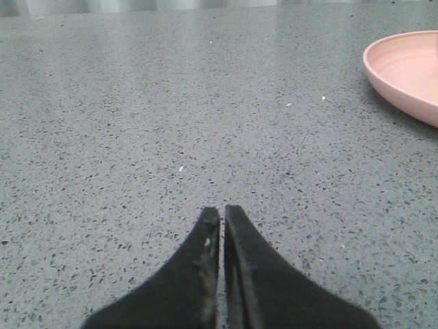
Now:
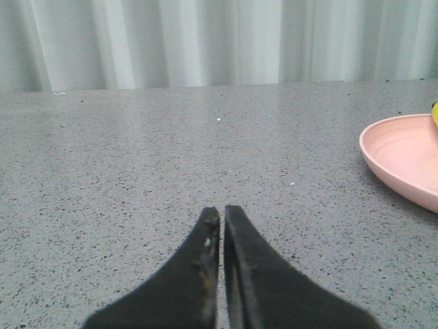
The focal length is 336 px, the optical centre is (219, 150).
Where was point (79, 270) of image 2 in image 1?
[66, 188]
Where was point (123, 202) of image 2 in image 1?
[110, 124]
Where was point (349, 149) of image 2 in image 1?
[350, 70]
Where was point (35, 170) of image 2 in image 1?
[14, 94]
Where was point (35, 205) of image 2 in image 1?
[17, 127]
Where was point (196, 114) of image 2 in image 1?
[186, 38]
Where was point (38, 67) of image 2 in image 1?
out of view
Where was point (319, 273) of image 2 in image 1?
[315, 187]
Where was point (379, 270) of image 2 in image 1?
[377, 184]
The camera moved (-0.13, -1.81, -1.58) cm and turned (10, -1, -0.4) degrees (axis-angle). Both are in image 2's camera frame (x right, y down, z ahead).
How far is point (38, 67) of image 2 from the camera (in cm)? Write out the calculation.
Match in image 1: out of view, so can't triangulate
Depth ≈ 68.9 cm
